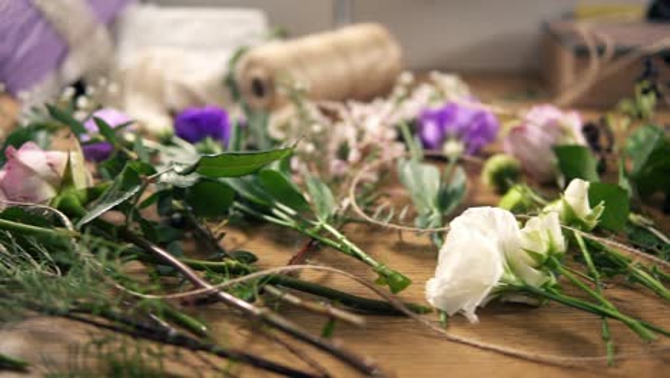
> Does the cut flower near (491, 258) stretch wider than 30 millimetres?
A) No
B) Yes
B
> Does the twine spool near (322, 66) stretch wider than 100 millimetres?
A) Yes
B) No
B
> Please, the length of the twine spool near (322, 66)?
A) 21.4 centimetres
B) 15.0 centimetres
B
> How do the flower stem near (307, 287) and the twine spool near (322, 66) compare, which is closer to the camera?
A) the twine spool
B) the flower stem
B
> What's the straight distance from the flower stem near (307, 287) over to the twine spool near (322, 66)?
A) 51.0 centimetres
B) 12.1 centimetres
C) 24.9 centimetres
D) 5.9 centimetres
A
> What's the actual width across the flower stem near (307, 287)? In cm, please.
0.4 centimetres.
